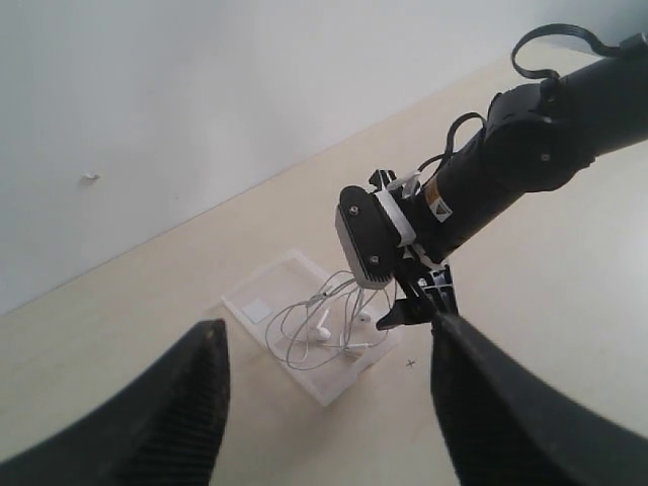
As for the case at [332, 385] and the spot at [423, 62], the farther away is the spot at [423, 62].
From the lens, the spot at [563, 224] is about sixty-two centimetres away.
The spot at [325, 235] sits deeper in the scene than the spot at [398, 367], by sixteen centimetres.
As far as I can tell, the spot at [411, 162] is seventy-six centimetres from the camera.
The spot at [94, 263] is farther from the camera than the spot at [448, 338] by fifty-six centimetres.
